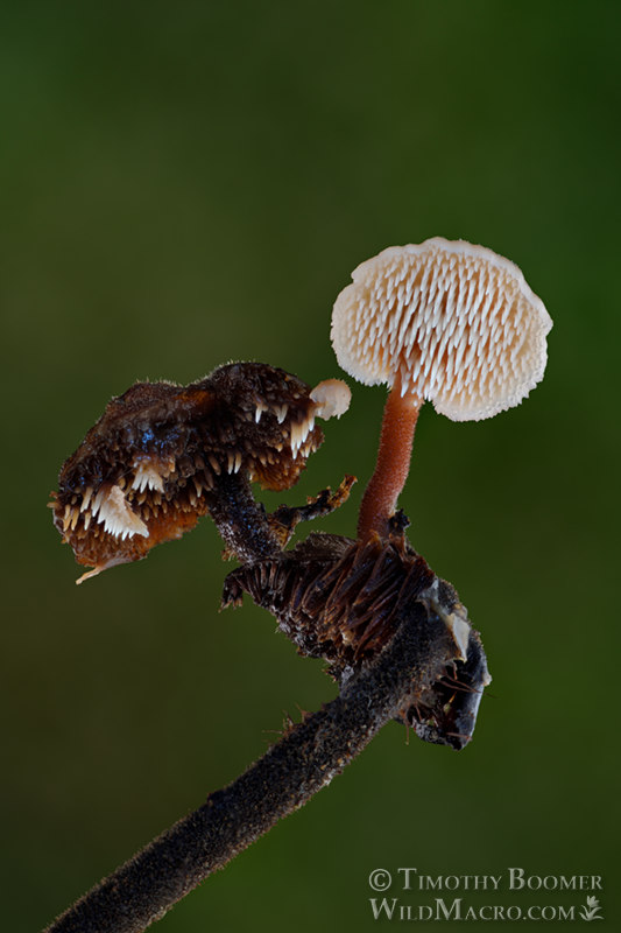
the hairy reddish stem at column 389, row 462 depth (from camera) (m) ... 0.057
the earpick fungus at column 186, row 458 depth estimate (m) ... 0.056
depth reading for point column 450, row 379 (m) ... 0.055
